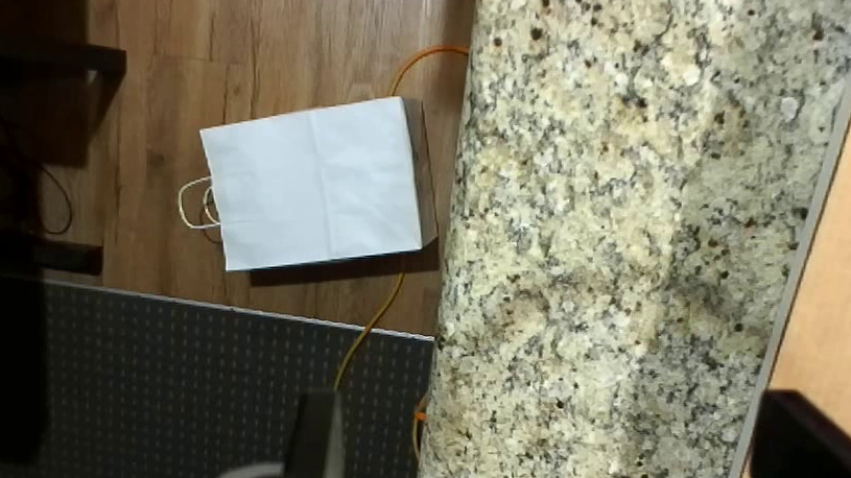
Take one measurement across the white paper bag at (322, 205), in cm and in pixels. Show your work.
Actual size ≈ 22.8 cm
Endpoints: (310, 111), (329, 260)
Apparent size = √((329 - 310)² + (260 - 111)²) = 150 px
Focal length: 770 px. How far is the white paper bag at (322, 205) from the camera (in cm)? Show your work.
Depth = focal length × actual size / apparent size = 770 × 22.8 / 150 = 117.0 cm
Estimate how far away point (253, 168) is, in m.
1.191
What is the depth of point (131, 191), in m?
1.350
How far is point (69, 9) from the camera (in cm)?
127.9
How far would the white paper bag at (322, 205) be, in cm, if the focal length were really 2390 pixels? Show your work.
Depth = focal length × actual size / apparent size = 2390 × 22.8 / 150 = 363.3 cm
